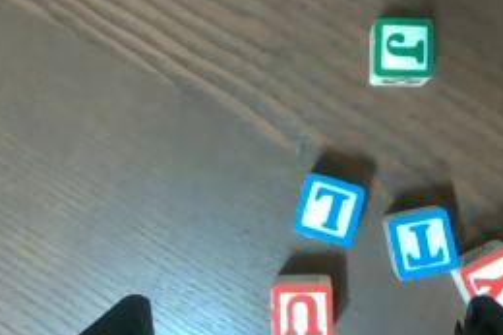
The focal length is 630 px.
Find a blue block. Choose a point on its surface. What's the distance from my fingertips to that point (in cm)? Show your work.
Where the fingertips would meet: pixel (293, 334), depth ≈ 9.5 cm
Blue block: pixel (331, 198), depth ≈ 31.2 cm
Forward = object depth - fingertip depth = 31.2 - 9.5 = 21.7 cm
Right of the fingertips ≈ 1.7 cm
Down from the fingertips ≈ 0.9 cm
Total distance = sqrt(forward^2 + right^2 + down^2) = sqrt(21.7^2 + 1.7^2 + 0.9^2) = 21.8 cm
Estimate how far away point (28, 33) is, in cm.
35.8
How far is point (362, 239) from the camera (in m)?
0.340
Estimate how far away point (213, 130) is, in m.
0.349
